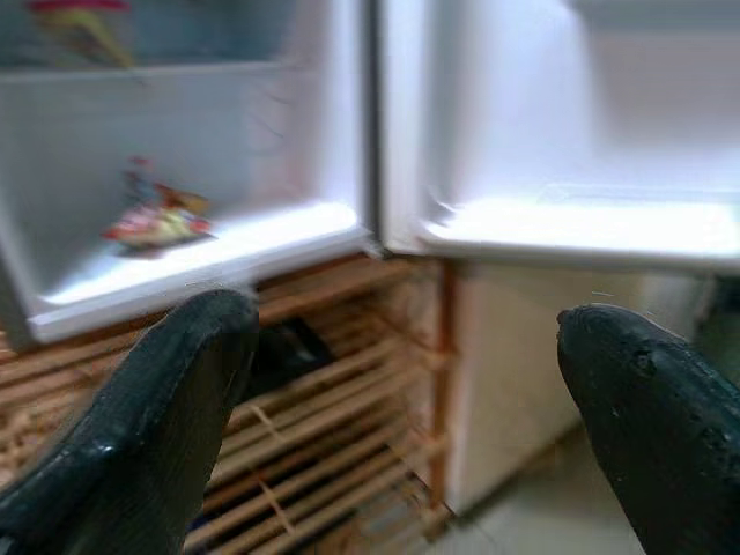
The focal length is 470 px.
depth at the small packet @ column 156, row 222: 53.6 cm.
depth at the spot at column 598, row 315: 8.5 cm.
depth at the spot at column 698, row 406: 6.2 cm.
